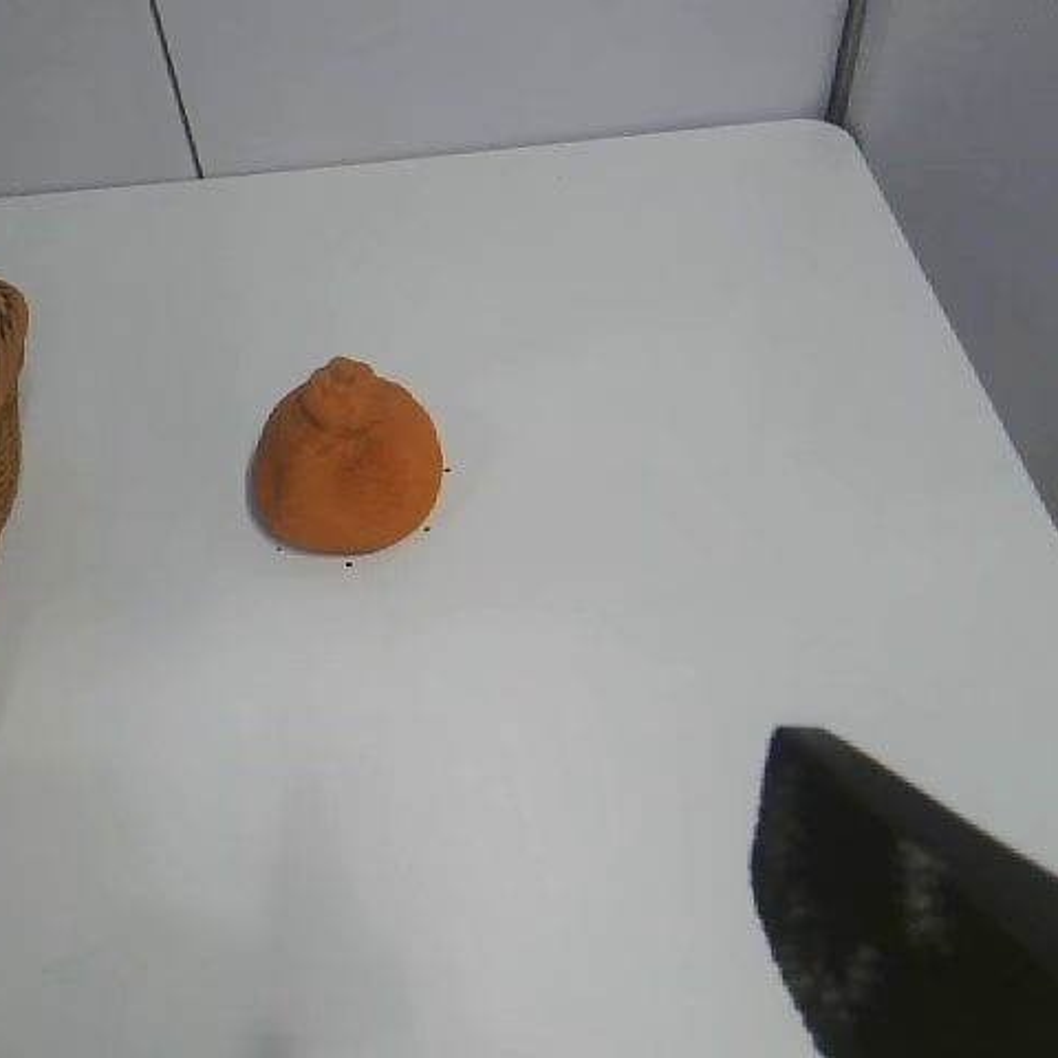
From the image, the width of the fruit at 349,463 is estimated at 79mm.
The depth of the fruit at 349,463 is 462mm.
